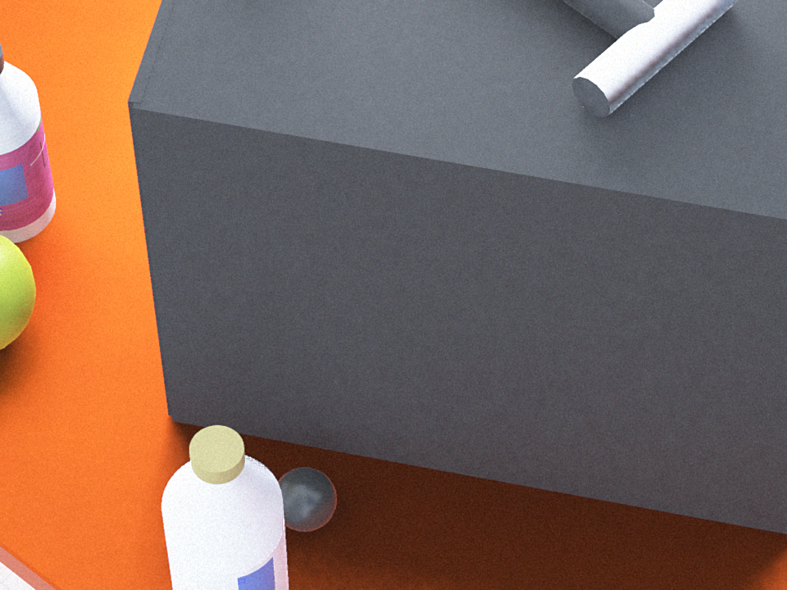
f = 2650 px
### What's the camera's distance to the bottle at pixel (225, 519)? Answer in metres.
Looks like 1.47 m.

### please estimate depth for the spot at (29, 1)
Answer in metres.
1.89 m or so.

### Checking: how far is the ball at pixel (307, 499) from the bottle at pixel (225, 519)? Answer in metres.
Looks like 0.16 m.

